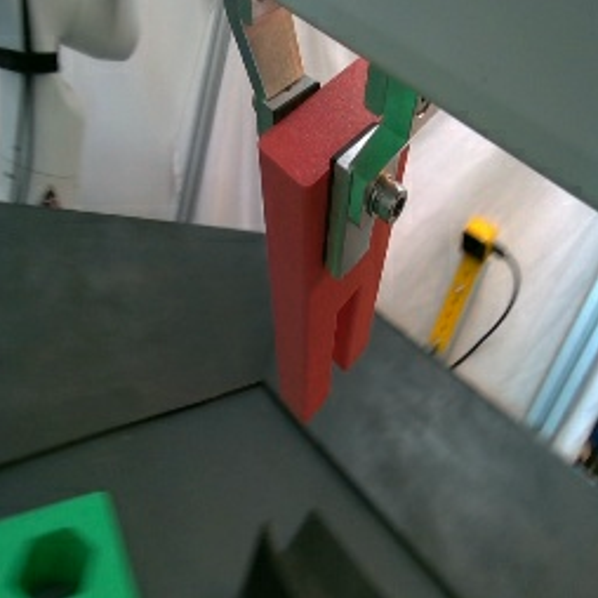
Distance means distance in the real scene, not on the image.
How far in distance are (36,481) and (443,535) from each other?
482mm

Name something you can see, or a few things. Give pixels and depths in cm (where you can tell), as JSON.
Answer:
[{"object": "green board", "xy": [57, 552], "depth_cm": 29.5}, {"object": "black cable", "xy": [516, 281]}]

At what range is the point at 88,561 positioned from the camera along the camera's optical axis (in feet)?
0.958

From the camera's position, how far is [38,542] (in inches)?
11.07

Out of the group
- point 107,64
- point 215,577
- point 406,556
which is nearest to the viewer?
point 215,577

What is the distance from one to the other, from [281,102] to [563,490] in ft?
1.826

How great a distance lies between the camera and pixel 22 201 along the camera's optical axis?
0.535 meters

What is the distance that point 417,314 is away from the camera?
699 mm

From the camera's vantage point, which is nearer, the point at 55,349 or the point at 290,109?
the point at 290,109

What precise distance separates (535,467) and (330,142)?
53.6cm

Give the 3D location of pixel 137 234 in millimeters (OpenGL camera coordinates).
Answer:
(-224, 67, -506)

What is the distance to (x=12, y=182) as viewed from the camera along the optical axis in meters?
0.529

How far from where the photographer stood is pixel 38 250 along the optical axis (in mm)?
410

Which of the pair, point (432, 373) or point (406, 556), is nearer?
point (406, 556)

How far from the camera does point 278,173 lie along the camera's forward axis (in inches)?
4.70

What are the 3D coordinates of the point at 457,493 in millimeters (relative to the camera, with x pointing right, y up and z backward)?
(218, -200, -505)

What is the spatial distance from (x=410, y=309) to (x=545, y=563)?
353 mm

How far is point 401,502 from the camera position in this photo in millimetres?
512
